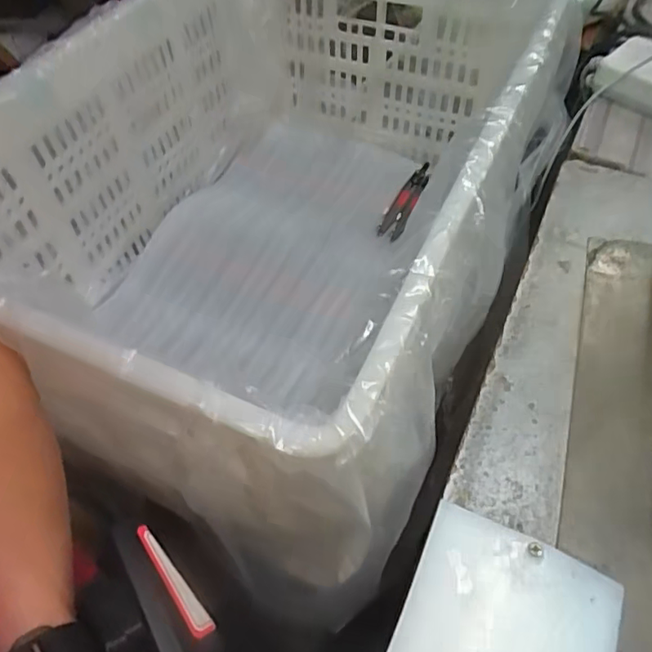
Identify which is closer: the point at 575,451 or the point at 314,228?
the point at 575,451

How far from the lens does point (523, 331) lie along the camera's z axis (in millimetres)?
371

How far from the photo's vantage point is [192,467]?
279 mm

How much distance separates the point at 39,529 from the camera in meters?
0.235

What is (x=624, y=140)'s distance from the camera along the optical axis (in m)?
0.473

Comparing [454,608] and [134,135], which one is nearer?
[454,608]

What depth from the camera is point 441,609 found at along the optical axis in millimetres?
265

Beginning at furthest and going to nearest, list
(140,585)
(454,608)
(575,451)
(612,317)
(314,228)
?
(314,228) > (612,317) > (575,451) > (454,608) > (140,585)

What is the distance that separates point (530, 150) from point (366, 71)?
194mm

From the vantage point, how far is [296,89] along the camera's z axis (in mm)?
660

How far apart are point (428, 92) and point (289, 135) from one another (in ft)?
0.604

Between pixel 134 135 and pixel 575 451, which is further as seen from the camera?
pixel 134 135

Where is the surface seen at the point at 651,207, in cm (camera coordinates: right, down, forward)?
(25.2, -9.2, 43.2)

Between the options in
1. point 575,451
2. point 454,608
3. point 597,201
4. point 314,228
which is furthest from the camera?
point 314,228

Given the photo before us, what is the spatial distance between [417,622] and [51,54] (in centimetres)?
46.2

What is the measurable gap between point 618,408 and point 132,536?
0.901 feet

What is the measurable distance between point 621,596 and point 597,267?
0.219 meters

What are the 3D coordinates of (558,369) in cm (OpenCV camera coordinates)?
(14.5, 2.7, 34.8)

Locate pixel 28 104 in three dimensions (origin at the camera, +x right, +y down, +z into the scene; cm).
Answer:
(-22.4, -16.6, 41.9)

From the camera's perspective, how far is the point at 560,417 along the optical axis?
0.330 m

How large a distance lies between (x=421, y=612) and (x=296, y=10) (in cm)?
56.9

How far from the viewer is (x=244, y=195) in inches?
24.90

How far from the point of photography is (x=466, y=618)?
262mm
